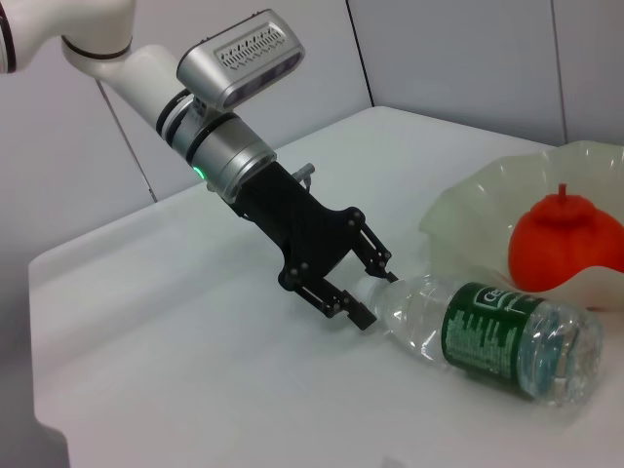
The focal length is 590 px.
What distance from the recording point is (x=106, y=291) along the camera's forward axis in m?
0.688

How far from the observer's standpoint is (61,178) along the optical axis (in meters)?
0.834

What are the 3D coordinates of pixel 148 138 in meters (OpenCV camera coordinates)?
(-0.250, -0.142, 0.872)

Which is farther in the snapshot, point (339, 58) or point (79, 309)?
point (339, 58)

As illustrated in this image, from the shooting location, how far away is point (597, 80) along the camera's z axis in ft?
2.022

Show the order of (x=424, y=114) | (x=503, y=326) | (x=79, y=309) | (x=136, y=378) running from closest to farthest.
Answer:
1. (x=503, y=326)
2. (x=136, y=378)
3. (x=79, y=309)
4. (x=424, y=114)

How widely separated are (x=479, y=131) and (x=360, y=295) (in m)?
0.364

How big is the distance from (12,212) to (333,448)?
631mm

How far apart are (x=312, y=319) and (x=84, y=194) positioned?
1.600 ft

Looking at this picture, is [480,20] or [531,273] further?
[480,20]

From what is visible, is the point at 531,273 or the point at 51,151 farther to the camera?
the point at 51,151

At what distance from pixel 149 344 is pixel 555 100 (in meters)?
0.514

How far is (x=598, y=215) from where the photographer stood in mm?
429

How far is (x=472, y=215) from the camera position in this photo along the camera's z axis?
0.531 m

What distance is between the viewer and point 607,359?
38.9 cm

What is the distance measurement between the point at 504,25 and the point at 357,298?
1.265 ft

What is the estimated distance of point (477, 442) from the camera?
0.362 m

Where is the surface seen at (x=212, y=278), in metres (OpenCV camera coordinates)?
(-0.116, 0.047, 0.642)

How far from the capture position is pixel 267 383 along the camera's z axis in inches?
18.33

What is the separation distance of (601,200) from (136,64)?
0.406 meters

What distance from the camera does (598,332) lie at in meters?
0.350

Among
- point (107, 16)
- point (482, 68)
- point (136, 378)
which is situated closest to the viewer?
point (107, 16)

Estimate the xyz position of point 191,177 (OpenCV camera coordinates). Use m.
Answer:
(-0.198, -0.089, 0.921)
